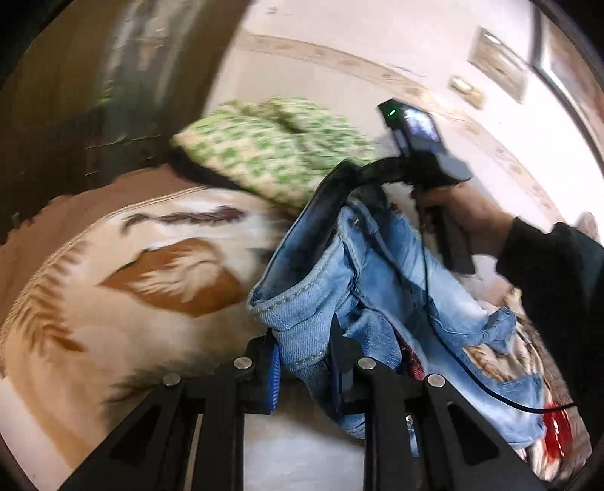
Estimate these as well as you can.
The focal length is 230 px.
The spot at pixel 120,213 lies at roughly 24.8 cm from the camera.
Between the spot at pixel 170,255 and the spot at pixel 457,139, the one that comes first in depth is the spot at pixel 170,255.
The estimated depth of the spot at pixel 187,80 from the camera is 63.5 cm.
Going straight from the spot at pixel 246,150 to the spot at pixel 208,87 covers 69.6 cm.
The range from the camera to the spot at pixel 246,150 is 42.9 cm.
